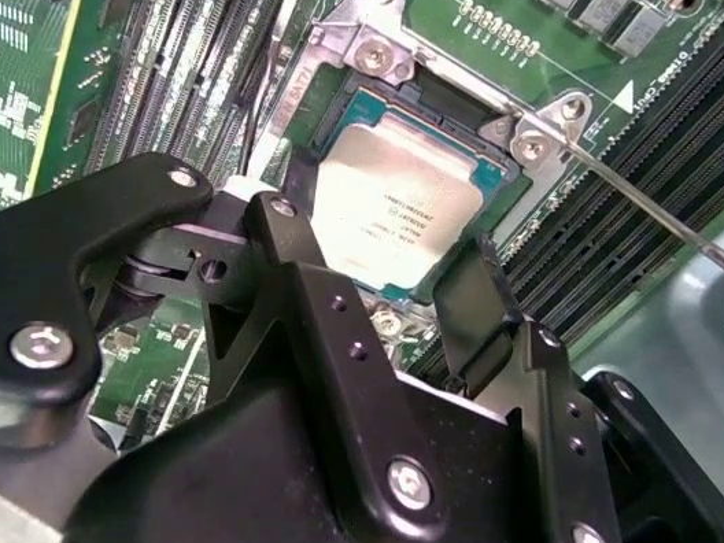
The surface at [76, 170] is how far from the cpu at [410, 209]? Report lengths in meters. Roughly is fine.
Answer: 0.09 meters.
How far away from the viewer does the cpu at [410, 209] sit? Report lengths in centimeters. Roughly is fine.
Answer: 15 centimeters.
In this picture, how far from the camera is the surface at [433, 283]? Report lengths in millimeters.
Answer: 168 millimeters.
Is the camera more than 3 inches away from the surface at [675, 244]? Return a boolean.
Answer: True
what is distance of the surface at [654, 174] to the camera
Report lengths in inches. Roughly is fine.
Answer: 6 inches.
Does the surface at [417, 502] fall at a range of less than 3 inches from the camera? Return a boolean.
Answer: True
